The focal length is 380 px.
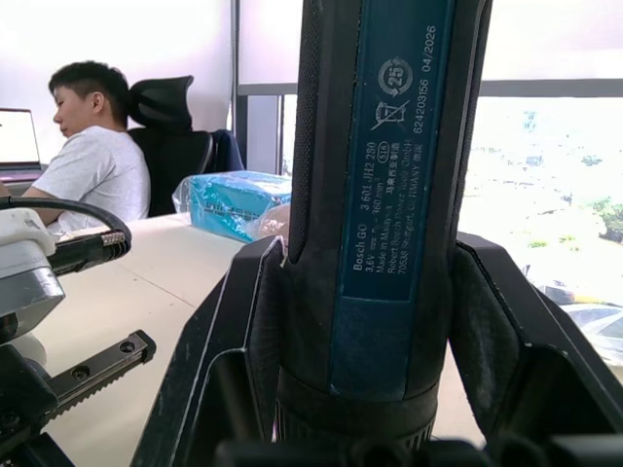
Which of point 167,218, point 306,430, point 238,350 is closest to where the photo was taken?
point 238,350

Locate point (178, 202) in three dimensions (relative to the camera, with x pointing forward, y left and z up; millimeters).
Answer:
(717, 251, 54)

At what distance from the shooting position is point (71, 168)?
948 millimetres

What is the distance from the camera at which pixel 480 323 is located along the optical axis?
67 mm

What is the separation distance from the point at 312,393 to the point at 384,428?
0.65 inches

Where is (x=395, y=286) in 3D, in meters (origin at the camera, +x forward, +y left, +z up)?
(0.072, -0.016, -0.010)

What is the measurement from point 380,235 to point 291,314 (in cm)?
2.6

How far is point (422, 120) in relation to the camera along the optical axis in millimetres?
65

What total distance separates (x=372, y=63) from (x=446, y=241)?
0.115ft

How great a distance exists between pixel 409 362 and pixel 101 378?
0.150m

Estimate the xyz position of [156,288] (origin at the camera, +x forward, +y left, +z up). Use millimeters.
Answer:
(450, 185, -68)

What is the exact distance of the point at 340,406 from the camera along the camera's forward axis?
7.9 cm

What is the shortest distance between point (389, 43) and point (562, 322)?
2.11 inches

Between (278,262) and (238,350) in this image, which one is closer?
(238,350)

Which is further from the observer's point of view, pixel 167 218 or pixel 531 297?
pixel 167 218

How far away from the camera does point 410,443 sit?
8.2 cm

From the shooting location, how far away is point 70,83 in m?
1.041

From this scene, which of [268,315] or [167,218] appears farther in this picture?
[167,218]

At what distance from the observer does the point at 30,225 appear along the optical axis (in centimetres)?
11.6

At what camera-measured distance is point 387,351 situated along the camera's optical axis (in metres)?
0.075

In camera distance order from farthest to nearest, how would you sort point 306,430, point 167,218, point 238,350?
point 167,218 → point 306,430 → point 238,350

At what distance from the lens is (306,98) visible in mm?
69
